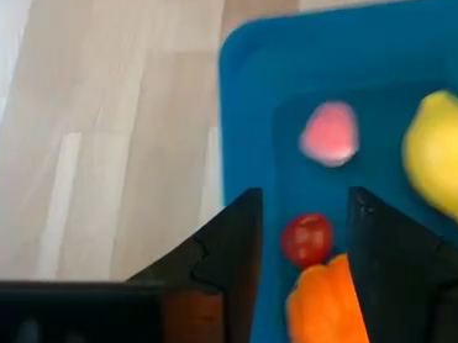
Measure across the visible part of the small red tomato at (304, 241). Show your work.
Real size ≈ 2.4 cm
Endpoints: (282, 241), (332, 241)
Size in pixels = 332 − 282 = 50 px
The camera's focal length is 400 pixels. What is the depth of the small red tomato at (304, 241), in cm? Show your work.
Distance = focal length × real size ÷ size in pixels = 400 × 2.4 ÷ 50 = 19.2 cm
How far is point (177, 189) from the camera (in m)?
0.225
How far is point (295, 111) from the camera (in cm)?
22.1
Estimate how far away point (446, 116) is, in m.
0.171
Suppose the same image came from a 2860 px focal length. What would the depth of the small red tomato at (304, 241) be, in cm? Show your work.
Distance = focal length × real size ÷ size in pixels = 2860 × 2.4 ÷ 50 = 137.3 cm
